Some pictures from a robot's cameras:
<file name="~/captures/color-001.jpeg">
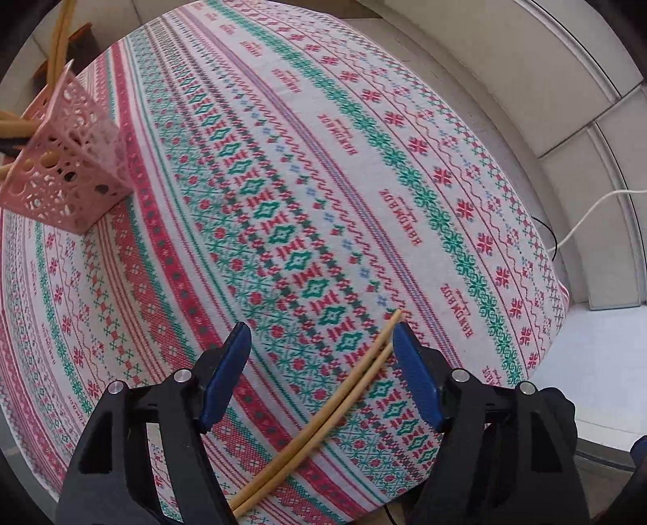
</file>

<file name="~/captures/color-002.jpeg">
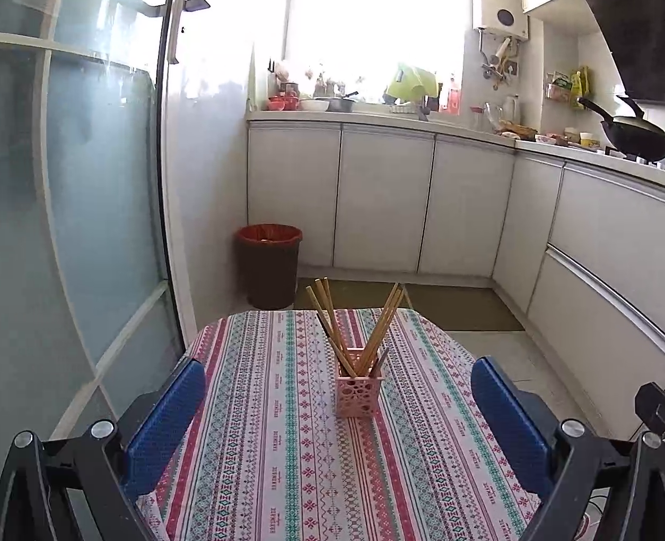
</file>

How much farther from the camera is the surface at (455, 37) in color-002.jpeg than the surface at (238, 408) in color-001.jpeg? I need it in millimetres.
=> 1401 millimeters
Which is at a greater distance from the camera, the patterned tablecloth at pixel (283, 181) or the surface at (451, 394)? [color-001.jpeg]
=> the patterned tablecloth at pixel (283, 181)
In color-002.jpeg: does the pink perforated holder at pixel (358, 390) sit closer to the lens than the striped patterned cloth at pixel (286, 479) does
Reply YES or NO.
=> NO
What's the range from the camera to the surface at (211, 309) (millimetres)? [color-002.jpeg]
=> about 1040 millimeters
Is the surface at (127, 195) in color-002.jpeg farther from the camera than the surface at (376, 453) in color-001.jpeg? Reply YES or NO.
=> YES
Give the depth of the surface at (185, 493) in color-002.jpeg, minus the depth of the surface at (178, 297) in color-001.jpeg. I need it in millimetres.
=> 218 millimeters
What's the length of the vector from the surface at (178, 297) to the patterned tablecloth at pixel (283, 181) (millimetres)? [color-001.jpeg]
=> about 94 millimeters
